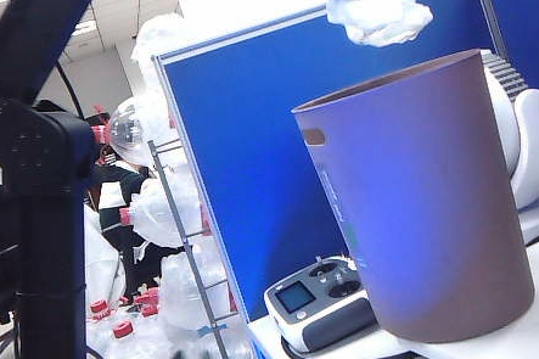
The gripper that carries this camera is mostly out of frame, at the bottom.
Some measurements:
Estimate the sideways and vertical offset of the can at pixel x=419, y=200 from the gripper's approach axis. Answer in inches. 6.4 inches to the right, then 9.0 inches down
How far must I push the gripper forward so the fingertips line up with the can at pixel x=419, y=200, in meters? ~0.348 meters
